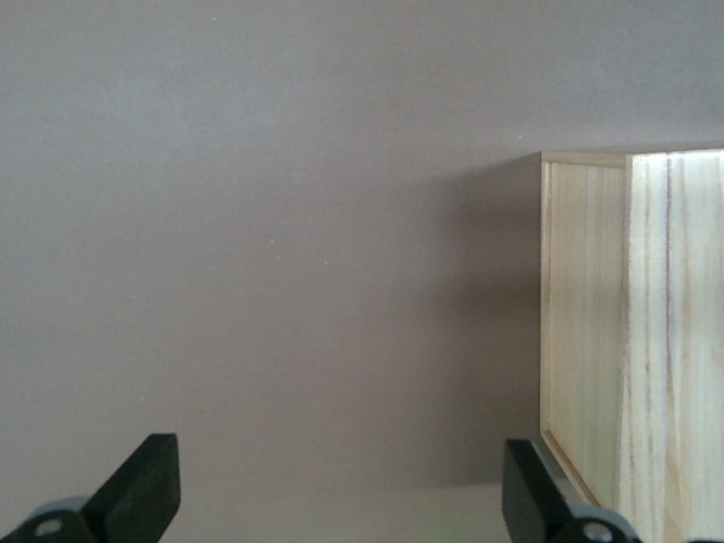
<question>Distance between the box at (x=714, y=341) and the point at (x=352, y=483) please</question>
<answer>45.1 cm.</answer>
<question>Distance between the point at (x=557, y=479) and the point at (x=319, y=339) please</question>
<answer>35.2 cm.</answer>
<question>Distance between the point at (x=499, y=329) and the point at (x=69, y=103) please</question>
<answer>55.1 cm.</answer>
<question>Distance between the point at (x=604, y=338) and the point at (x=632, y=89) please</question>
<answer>30.3 cm.</answer>
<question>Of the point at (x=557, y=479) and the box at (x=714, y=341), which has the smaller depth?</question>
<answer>The box at (x=714, y=341).</answer>
